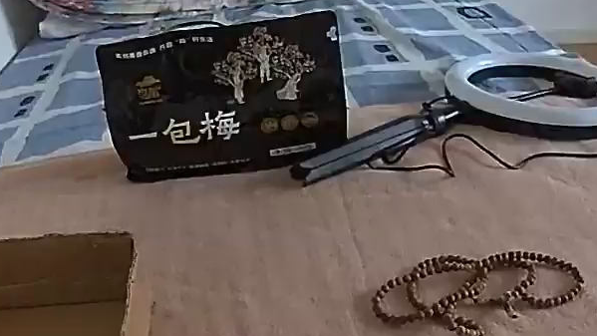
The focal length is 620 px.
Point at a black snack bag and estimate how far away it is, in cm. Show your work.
Location: (205, 100)
Endpoints: (105, 113), (343, 83)
Size in the image = √((343 - 105)² + (113 - 83)²) = 240 px
Actual size ≈ 23.5 cm
Depth = focal length · actual size / size in the image = 620 · 23.5 / 240 = 60.7 cm
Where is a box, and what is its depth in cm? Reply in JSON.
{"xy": [23, 324], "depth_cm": 42.8}
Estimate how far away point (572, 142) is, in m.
0.652
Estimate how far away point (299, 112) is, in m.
0.587
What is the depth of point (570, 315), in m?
0.433
